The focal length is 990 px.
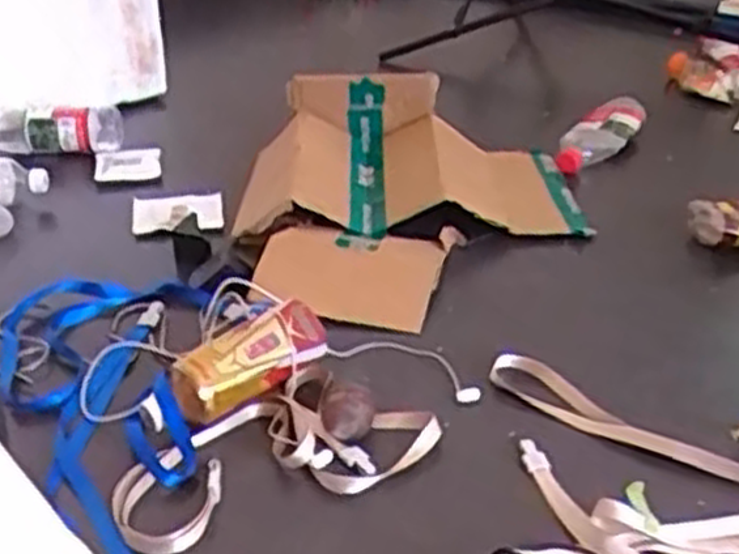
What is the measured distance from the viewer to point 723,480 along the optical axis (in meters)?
0.83

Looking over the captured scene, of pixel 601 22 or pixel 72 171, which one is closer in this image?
pixel 72 171

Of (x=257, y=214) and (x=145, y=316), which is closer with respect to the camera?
(x=145, y=316)

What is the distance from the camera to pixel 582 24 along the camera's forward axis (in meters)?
1.69

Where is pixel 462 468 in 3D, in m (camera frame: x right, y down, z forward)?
(0.081, 0.167, 0.861)

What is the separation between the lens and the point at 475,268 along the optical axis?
1.14 meters

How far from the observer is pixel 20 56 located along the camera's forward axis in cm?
151.9

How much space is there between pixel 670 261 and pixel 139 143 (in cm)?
71.4

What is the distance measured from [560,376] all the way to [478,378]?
0.260ft

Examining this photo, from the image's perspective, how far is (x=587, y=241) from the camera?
3.889 ft

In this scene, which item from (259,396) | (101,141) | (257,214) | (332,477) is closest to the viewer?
(332,477)

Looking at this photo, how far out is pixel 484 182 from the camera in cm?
129.7

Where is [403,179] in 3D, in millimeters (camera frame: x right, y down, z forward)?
(47, -134, 1360)

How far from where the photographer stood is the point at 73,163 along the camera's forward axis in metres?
1.32

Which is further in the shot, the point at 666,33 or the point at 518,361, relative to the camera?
the point at 666,33

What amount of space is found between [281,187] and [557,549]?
0.60 metres

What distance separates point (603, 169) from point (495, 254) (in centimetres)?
26.4

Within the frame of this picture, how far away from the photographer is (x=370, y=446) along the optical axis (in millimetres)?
898

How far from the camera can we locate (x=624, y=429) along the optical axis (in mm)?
885

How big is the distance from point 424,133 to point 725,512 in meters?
0.67

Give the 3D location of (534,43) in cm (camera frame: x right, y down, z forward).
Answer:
(30.6, -43.4, 183.4)

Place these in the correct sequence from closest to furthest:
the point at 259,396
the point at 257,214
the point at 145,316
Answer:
the point at 259,396 → the point at 145,316 → the point at 257,214

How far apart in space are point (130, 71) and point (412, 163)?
473mm
